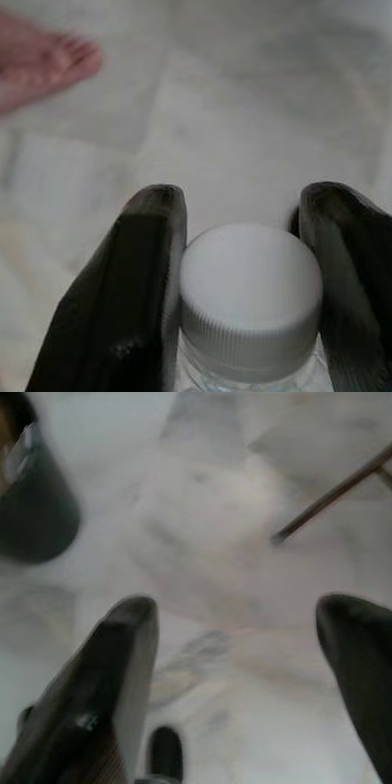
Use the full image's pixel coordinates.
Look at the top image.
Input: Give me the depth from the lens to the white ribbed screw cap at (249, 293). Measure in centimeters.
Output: 7.9cm.
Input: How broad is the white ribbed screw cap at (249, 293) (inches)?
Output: 0.9in.
